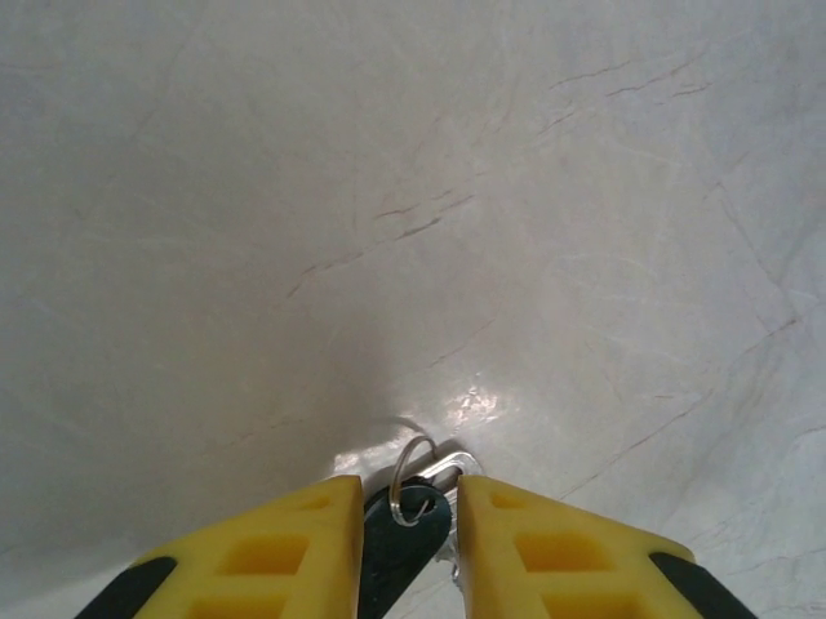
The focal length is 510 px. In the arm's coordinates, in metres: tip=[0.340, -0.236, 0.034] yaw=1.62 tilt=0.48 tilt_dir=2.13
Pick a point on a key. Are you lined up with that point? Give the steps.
Key: at (402, 543)
Going straight down, the gripper lands at: (381, 467)
Offset right in the picture ~ 0.003 m
Offset up in the picture ~ -0.017 m
Picture right, in the arm's axes = (cos(yaw), sin(yaw)) = (cos(1.62), sin(1.62)) = (-0.049, 0.999)
Picture up, in the arm's axes = (-sin(yaw), cos(yaw)) = (-0.999, -0.049)
Move = offset right * picture right + offset up * picture up = 0.003 * (-0.049, 0.999) + (-0.017) * (-0.999, -0.049) = (0.017, 0.004) m
Target = tip + move = (0.340, -0.236) + (0.017, 0.004) = (0.357, -0.232) m
Distance to move = sqrt(0.017**2 + 0.004**2) = 0.017 m
Lined up (within 0.02 m)? 0.017 < 0.02, so yes
